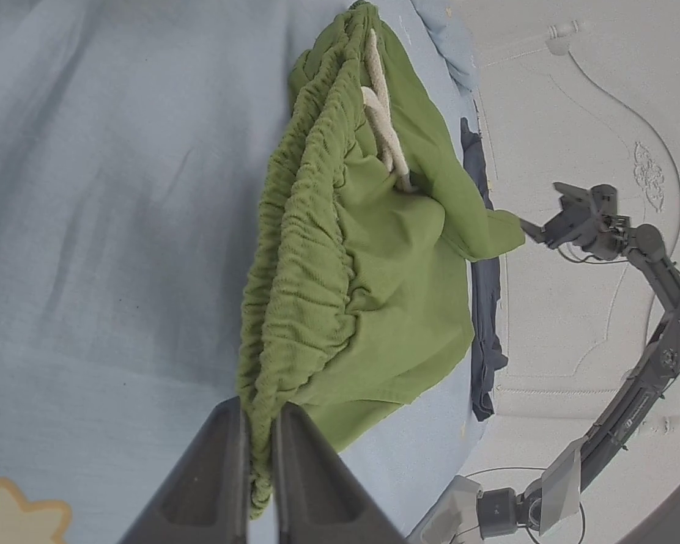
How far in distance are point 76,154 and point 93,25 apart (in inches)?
1.86

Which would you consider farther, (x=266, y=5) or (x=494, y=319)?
(x=494, y=319)

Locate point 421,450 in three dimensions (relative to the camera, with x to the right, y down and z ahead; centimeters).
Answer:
(9.4, 19.0, 32.4)

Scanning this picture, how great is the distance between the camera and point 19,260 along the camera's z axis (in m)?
0.052

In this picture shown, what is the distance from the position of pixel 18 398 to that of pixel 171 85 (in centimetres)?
11.3

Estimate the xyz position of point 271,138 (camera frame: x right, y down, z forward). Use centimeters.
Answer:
(-3.0, -6.3, 13.9)

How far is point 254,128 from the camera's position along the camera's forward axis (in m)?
0.128

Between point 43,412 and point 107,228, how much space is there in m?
0.055

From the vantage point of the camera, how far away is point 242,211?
12.1cm

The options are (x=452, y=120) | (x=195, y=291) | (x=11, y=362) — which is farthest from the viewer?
(x=452, y=120)

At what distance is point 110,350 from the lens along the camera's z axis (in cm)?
7.4

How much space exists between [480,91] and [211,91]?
139.0 centimetres

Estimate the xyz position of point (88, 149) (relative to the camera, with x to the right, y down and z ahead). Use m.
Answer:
(-0.071, -0.035, 0.067)

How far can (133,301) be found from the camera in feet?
0.265

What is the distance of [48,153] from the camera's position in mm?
57

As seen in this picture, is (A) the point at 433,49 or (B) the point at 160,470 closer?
(B) the point at 160,470

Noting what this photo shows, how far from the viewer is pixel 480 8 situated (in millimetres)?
1300

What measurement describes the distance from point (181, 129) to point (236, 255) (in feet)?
0.172

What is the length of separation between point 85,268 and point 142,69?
0.071 m

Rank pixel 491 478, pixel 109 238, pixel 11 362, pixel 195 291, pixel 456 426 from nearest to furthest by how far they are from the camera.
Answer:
pixel 11 362
pixel 109 238
pixel 195 291
pixel 456 426
pixel 491 478

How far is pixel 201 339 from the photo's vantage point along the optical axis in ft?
0.337

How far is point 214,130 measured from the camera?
0.109 m

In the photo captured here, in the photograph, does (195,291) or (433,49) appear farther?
(433,49)
